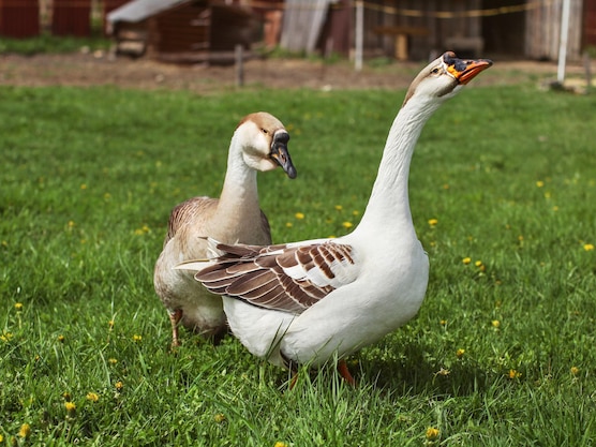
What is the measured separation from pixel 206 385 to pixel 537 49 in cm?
2501

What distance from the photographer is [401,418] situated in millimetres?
3437

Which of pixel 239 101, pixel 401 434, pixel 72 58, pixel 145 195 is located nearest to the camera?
pixel 401 434

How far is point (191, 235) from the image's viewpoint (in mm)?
4286

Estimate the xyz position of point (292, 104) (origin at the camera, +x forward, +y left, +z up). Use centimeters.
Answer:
(1542, 11, 229)

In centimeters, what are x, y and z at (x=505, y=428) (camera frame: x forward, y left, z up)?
(337, -88, -86)

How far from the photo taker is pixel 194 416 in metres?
3.48

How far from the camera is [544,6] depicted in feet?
86.1

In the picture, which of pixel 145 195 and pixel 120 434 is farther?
pixel 145 195

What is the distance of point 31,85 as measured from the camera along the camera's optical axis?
696 inches

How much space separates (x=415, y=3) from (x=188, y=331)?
914 inches

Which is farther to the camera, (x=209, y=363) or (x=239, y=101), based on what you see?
(x=239, y=101)

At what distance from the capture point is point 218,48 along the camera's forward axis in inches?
967

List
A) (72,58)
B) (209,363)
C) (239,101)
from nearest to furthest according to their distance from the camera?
(209,363) < (239,101) < (72,58)

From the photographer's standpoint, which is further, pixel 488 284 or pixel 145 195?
pixel 145 195

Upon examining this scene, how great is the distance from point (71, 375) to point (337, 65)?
2086cm

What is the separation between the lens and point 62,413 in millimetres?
3437

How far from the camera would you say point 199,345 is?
4.56 metres

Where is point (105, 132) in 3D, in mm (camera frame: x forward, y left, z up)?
(13071, 3130, 1482)

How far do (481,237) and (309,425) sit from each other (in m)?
4.15

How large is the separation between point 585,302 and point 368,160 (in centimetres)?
621

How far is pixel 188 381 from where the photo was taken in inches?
155

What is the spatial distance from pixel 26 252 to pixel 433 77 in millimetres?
3878
